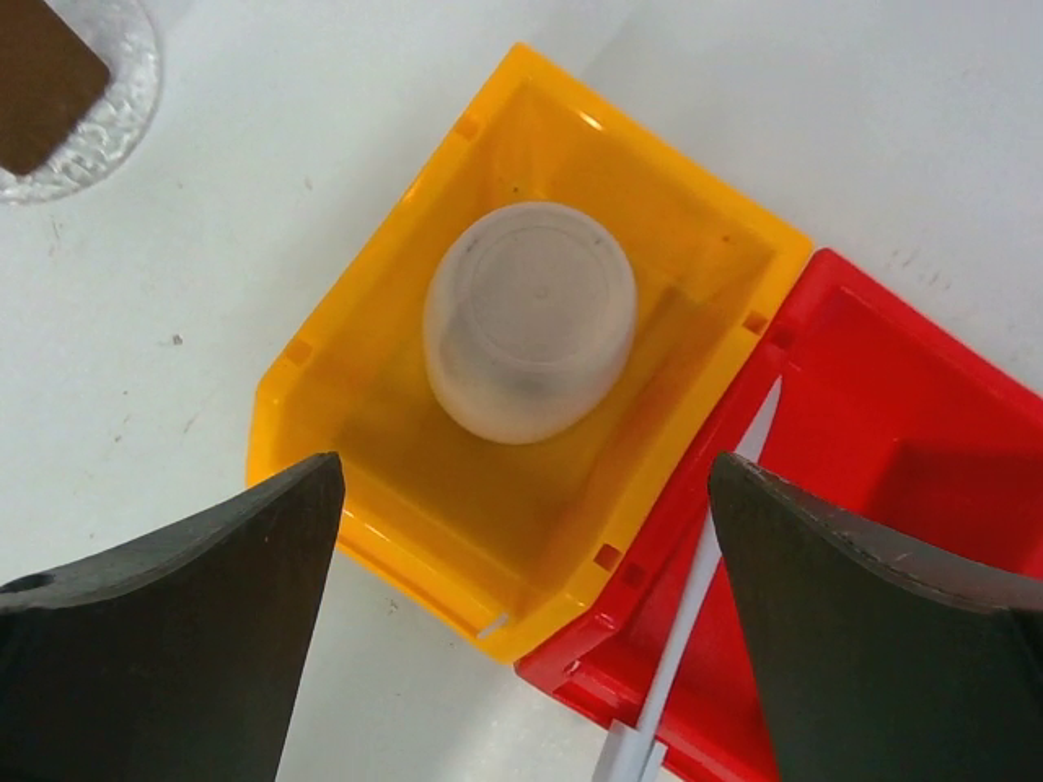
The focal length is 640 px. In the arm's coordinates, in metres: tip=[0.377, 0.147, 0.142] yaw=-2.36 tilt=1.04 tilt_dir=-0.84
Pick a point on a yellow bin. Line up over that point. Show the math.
Yellow bin: at (506, 536)
Where the gripper would land: (507, 476)
Error right in the image ≈ -0.001 m
Error up in the image ≈ -0.025 m
Image right, in the arm's axes = (cos(yaw), sin(yaw)) = (cos(-2.36), sin(-2.36)) = (-0.710, -0.704)
Image up, in the arm's axes = (-sin(yaw), cos(yaw)) = (0.704, -0.710)
Move = error right × image right + error up × image up = -0.001 × (-0.710, -0.704) + (-0.025) × (0.704, -0.710) = (-0.017, 0.018) m
Target = tip + move = (0.377, 0.147) + (-0.017, 0.018) = (0.360, 0.165) m
Length of the move = √((-0.017)² + 0.018²) = 0.025 m
Lined up already (within 0.02 m)? 0.025 ≥ 0.02, so no
